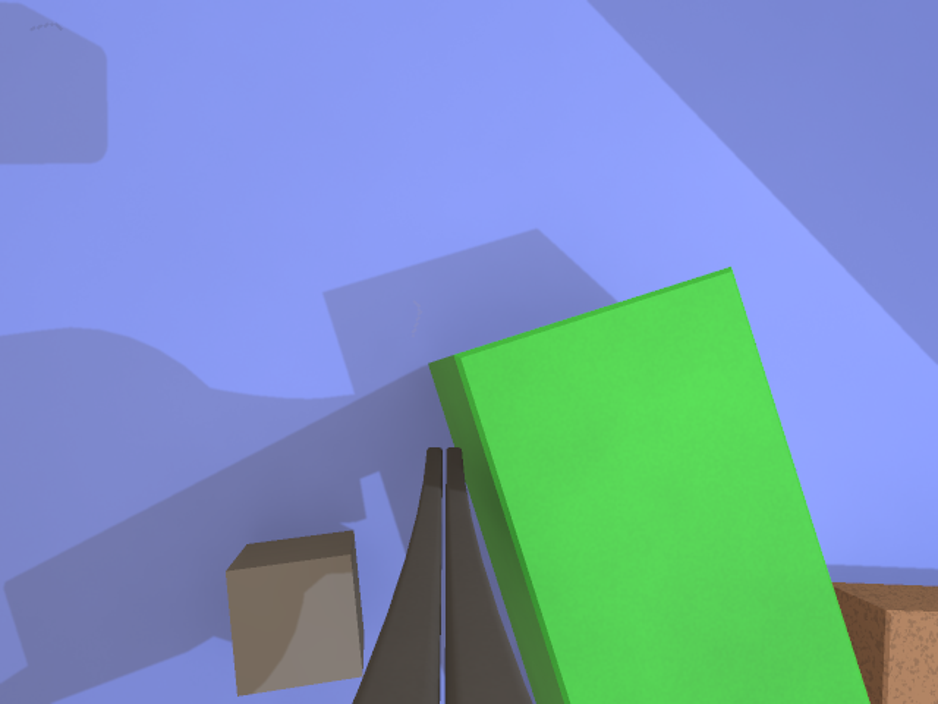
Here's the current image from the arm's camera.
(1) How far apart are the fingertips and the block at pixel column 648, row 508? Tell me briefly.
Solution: 4 centimeters from the fingertips.
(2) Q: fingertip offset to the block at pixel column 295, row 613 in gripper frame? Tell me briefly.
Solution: 3 centimeters left, 3 centimeters down and 0 centimeters back from the fingertips.
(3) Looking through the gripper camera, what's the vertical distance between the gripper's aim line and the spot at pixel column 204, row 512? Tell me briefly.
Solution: Roughly 2 centimeters down.
